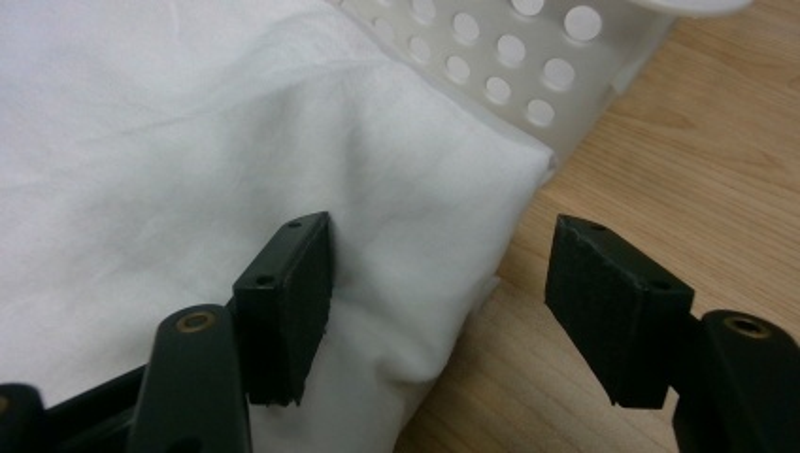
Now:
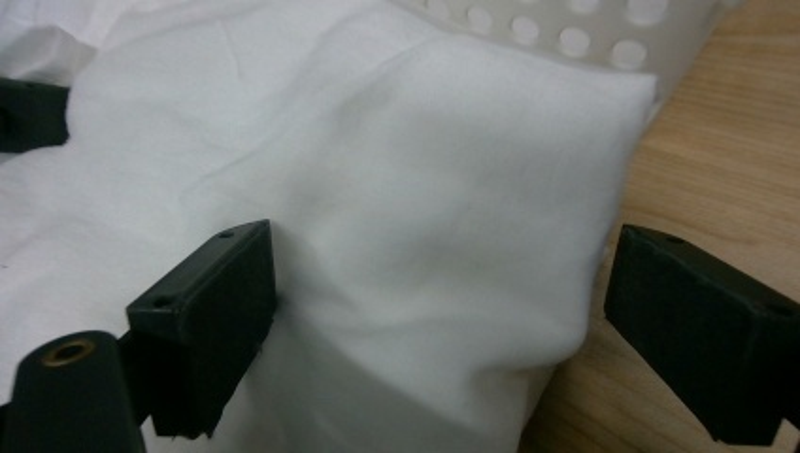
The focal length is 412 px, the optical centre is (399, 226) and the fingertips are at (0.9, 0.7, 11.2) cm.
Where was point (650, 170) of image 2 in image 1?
[544, 217]
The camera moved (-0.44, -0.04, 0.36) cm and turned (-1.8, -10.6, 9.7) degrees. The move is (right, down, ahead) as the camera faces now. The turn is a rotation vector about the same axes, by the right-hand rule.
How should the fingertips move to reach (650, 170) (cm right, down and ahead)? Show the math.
In image 1: (544, 217)
Lens distortion: small, but the shift is too small to rely on once the turn is undone
Estimated depth ≈ 13.5 cm
Right of the camera = (x - centre x) × depth / focal length = (650 - 399) × 13.5 / 412 = 8.2 cm
Down from the camera = (y - centre y) × depth / focal length = (170 - 226) × 13.5 / 412 = -1.8 cm
Offset = (right, down, depth) - fingertips = (8.2, -1.8, 13.5) - (0.9, 0.7, 11.2) = (7.3, -2.5, 2.3) cm
Between the fingers? no
